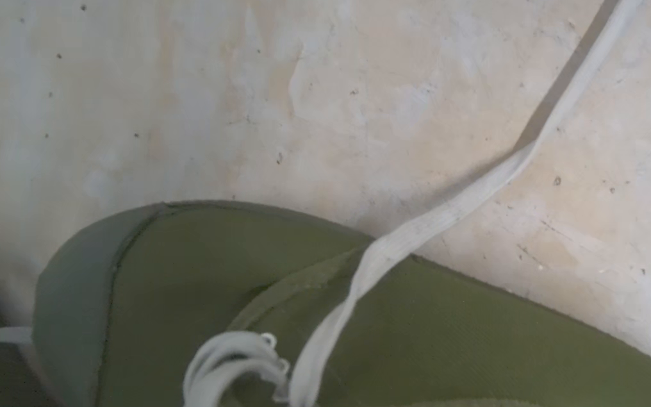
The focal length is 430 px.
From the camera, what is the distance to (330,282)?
134 mm

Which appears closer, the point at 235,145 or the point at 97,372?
the point at 97,372

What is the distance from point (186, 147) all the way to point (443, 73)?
0.369ft

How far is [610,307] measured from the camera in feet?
0.445

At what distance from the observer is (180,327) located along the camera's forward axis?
0.158 meters

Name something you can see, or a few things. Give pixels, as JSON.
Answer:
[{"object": "olive-green shoe", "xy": [482, 340]}, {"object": "loose lace", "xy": [580, 74]}]

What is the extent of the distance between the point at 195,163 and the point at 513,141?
0.133 meters

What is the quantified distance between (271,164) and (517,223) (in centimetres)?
10.3

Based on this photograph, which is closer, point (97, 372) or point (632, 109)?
point (632, 109)

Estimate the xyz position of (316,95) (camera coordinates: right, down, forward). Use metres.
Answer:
(-0.001, -0.039, 0.188)

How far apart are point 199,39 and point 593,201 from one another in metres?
0.171

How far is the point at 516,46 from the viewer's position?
0.515 feet

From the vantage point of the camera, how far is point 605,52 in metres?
0.143

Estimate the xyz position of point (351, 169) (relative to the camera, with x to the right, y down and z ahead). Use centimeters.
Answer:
(1.2, -1.2, 18.0)

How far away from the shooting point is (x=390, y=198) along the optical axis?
173mm

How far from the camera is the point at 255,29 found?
200 mm

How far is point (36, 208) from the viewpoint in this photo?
0.240 meters
